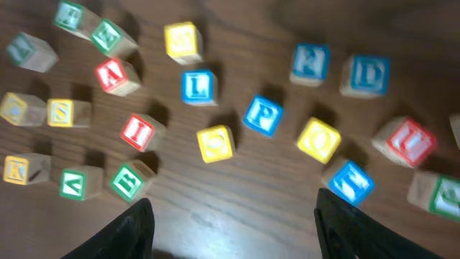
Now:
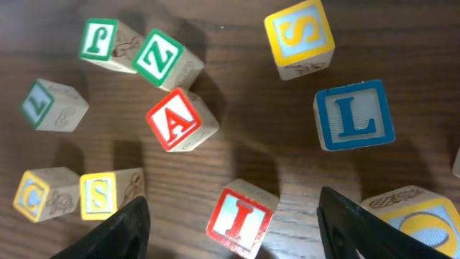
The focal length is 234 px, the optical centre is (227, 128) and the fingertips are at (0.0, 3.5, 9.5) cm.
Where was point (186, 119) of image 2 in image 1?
[119, 76]
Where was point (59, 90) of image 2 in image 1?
[37, 42]
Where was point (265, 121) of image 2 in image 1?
[166, 85]
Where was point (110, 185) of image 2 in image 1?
[69, 108]
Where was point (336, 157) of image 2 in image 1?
[198, 110]
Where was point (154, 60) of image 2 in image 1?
[104, 39]
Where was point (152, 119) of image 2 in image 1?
[98, 72]
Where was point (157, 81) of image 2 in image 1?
[105, 51]
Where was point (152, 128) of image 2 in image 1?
[98, 78]
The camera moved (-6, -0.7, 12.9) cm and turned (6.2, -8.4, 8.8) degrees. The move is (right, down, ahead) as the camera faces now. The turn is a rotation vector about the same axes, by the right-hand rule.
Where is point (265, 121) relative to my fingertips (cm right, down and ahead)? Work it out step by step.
Same point in image 1: (166, 85)
Lens distortion: small
With the camera's turn undone = (166, 85) rotated by (-6.2, 8.4, -8.8) degrees = (198, 118)
Parallax in x = 198 - 265 = -67 px
Pixels from centre = 198 - 227 = -29 px
Depth = (focal length × move right - pixels from centre × move ahead) / parallax = (234 × (-6) - (-29) × 12.9) / (-67) = (-1404 - (-374.1)) / (-67) = -1029.9 / (-67) = 15.4 cm
Right of the camera = (x - centre x) × depth / focal length = (265 - 227) × 15.4 / 234 = 2.5 cm
Down from the camera = (y - centre y) × depth / focal length = (121 - 128) × 15.4 / 234 = -0.5 cm
Offset = (right, down, depth) - fingertips = (2.5, -0.5, 15.4) - (0.0, 3.5, 9.5) = (2.5, -4.0, 5.9) cm
Between the fingers? no
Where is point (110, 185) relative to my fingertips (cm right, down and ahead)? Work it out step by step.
Same point in image 1: (69, 108)
Lens distortion: small
With the camera's turn undone = (69, 108) rotated by (-6.2, 8.4, -8.8) degrees = (115, 154)
Parallax in y = 154 - 185 = -31 px
Pixels from centre = 154 - 128 = 26 px
Depth = (focal length × move down - pixels from centre × move ahead) / parallax = (234 × (-0.7) - 26 × 12.9) / (-31) = (-163.8 - 335.4) / (-31) = -499.2 / (-31) = 16.1 cm
Right of the camera = (x - centre x) × depth / focal length = (110 - 227) × 16.1 / 234 = -8.1 cm
Down from the camera = (y - centre y) × depth / focal length = (185 - 128) × 16.1 / 234 = 3.9 cm
Offset = (right, down, depth) - fingertips = (-8.1, 3.9, 16.1) - (0.0, 3.5, 9.5) = (-8.1, 0.4, 6.6) cm
Between the fingers? no
